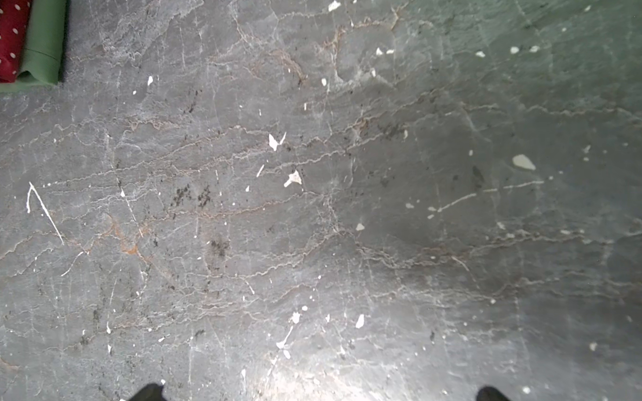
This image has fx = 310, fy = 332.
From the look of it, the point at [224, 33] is 0.201 m from the camera.
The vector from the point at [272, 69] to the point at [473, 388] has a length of 0.185 m.
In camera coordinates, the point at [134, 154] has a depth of 0.225 m.
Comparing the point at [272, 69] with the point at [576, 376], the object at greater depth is the point at [272, 69].
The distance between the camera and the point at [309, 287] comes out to 0.168 m.
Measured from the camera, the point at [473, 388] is 0.135 m away.
